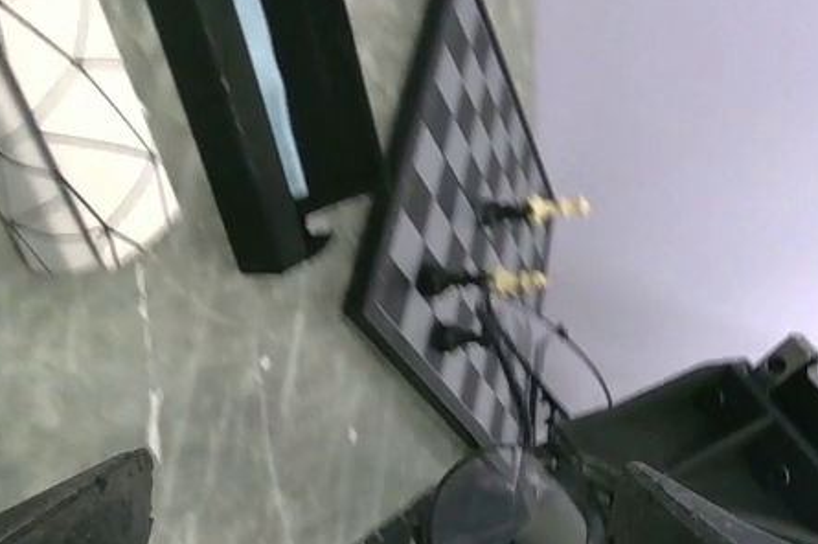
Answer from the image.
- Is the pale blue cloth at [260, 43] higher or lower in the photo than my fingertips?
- In the photo, the pale blue cloth at [260, 43] appears higher than the fingertips.
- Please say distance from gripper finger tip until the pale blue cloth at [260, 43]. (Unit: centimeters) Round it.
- Looks like 30 cm.
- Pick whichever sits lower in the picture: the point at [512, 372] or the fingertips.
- In the picture, the fingertips appear lower than the point at [512, 372].
